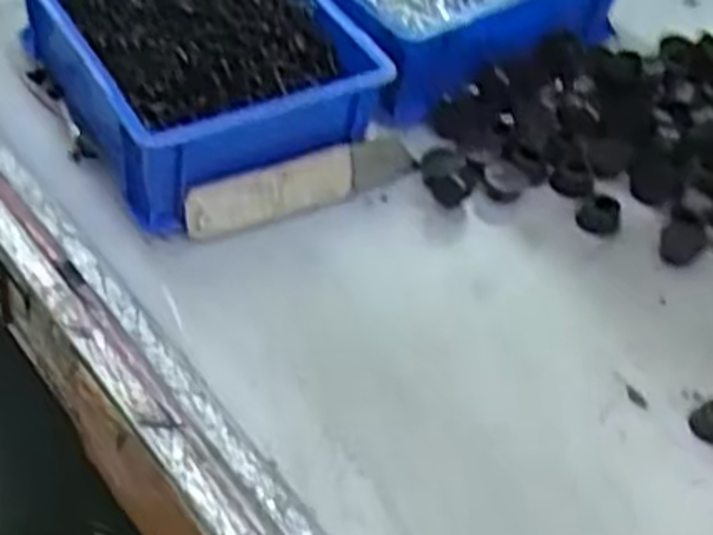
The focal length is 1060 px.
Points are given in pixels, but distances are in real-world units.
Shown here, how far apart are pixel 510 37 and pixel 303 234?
187mm

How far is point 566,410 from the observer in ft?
1.65

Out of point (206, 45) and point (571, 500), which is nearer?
point (571, 500)

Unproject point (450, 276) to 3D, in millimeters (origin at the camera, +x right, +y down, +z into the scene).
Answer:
(48, 6, 560)

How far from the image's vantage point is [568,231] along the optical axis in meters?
0.60

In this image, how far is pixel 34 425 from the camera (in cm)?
123.8

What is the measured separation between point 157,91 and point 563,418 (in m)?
0.25

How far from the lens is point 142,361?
492 mm

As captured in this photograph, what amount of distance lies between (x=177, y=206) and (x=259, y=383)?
0.360 ft

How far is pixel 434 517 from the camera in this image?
460 millimetres

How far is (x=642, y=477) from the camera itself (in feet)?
1.61

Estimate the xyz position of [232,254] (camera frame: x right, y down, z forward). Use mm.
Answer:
(-64, -6, 554)

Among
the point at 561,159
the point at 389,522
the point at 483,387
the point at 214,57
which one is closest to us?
the point at 389,522

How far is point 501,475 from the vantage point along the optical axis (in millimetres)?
478

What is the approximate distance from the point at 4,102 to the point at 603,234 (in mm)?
343

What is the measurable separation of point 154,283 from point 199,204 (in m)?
0.05

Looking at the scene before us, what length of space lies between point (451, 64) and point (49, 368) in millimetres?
297

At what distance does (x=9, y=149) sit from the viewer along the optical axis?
57.5cm

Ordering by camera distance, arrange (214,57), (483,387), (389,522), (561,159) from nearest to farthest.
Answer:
1. (389,522)
2. (483,387)
3. (214,57)
4. (561,159)

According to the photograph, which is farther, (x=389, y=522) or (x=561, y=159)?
(x=561, y=159)

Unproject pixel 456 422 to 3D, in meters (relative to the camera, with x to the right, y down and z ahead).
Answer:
(0.046, 0.072, 0.492)

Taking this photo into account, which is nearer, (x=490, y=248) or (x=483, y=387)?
(x=483, y=387)

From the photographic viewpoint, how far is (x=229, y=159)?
0.55m
